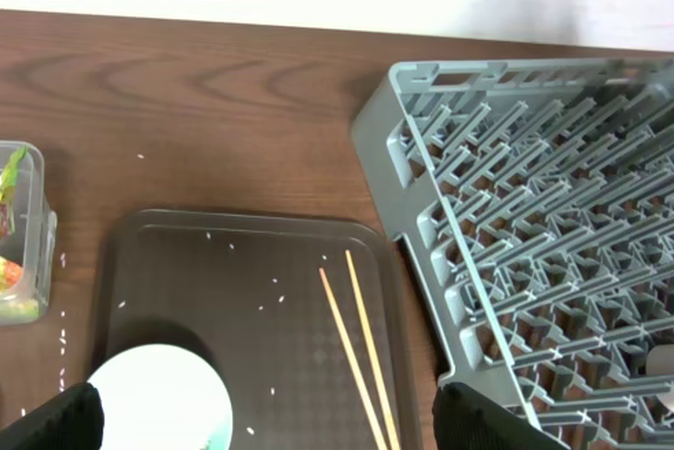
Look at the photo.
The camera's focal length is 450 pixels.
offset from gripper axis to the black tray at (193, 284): Left by 7.6cm, then down by 15.0cm.
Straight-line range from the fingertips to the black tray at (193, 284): 34.7cm.
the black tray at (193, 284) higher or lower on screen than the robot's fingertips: Higher.
